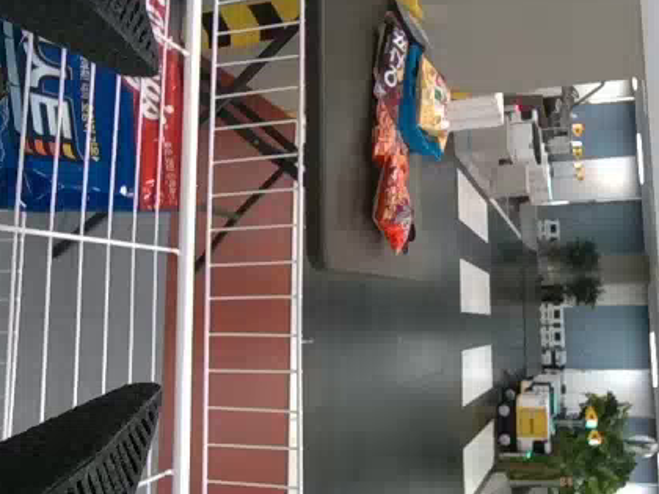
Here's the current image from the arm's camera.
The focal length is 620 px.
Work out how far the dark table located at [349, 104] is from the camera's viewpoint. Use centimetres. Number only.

136.3

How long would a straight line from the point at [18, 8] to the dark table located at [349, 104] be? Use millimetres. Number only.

1267

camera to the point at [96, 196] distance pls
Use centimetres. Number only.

47.2

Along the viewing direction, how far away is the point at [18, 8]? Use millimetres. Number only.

129

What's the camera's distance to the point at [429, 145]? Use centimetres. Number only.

170.2

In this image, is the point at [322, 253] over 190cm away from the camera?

No

